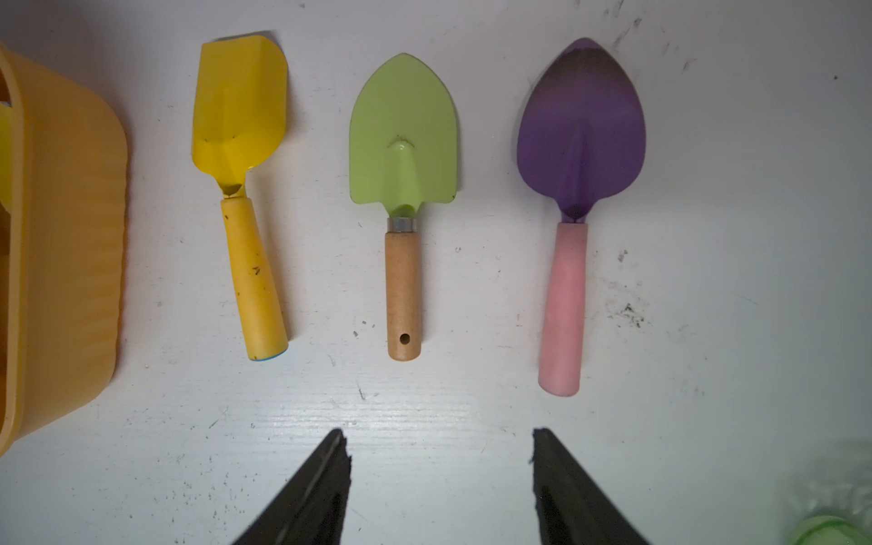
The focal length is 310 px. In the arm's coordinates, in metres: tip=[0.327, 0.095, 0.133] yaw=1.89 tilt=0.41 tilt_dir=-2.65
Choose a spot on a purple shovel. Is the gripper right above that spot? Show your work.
Purple shovel: at (582, 121)
Spot straight below the gripper: (450, 336)
Gap right in the image ≈ 0.078 m
Gap up in the image ≈ 0.129 m
Image right, in the arm's axes = (cos(yaw), sin(yaw)) = (cos(1.89), sin(1.89)) = (-0.314, 0.949)
Image up, in the arm's axes = (-sin(yaw), cos(yaw)) = (-0.949, -0.314)
Move = gap right · image right + gap up · image up = 0.078 · (-0.314, 0.949) + 0.129 · (-0.949, -0.314) = (-0.147, 0.034) m
Target = tip + move = (0.327, 0.095) + (-0.147, 0.034) = (0.180, 0.129) m
Distance to move = √((-0.147)² + 0.034²) = 0.151 m
Lined up (within 0.02 m)? 0.151 ≥ 0.02, so no
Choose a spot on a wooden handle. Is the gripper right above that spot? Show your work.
Wooden handle: at (401, 243)
Spot straight below the gripper: (450, 336)
Gap right in the image ≈ -0.031 m
Gap up in the image ≈ 0.061 m
Image right, in the arm's axes = (cos(yaw), sin(yaw)) = (cos(1.89), sin(1.89)) = (-0.314, 0.949)
Image up, in the arm's axes = (-sin(yaw), cos(yaw)) = (-0.949, -0.314)
Move = gap right · image right + gap up · image up = -0.031 · (-0.314, 0.949) + 0.061 · (-0.949, -0.314) = (-0.048, -0.049) m
Target = tip + move = (0.327, 0.095) + (-0.048, -0.049) = (0.279, 0.046) m
Distance to move = √((-0.048)² + (-0.049)²) = 0.069 m
Lined up (within 0.02 m)? 0.069 ≥ 0.02, so no
